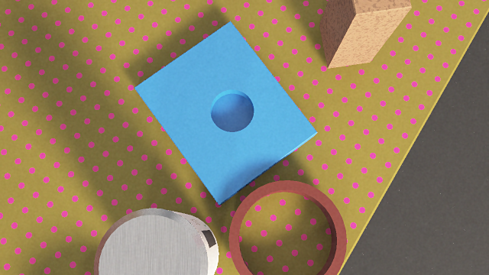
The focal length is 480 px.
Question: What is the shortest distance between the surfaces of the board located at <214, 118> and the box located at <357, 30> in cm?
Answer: 4.5

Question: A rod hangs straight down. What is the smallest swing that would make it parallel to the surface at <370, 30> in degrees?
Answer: 0

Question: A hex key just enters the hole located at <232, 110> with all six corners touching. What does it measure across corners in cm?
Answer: 3.6

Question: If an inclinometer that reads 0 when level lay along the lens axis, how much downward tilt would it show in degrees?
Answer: 80

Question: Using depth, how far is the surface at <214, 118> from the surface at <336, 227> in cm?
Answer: 13.5

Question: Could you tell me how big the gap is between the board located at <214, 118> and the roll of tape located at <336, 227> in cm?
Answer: 0.8

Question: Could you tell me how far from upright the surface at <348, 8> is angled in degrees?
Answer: 0

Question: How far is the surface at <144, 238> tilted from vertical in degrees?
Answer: 90

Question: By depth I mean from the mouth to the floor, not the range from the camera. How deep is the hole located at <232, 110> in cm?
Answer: 1.2

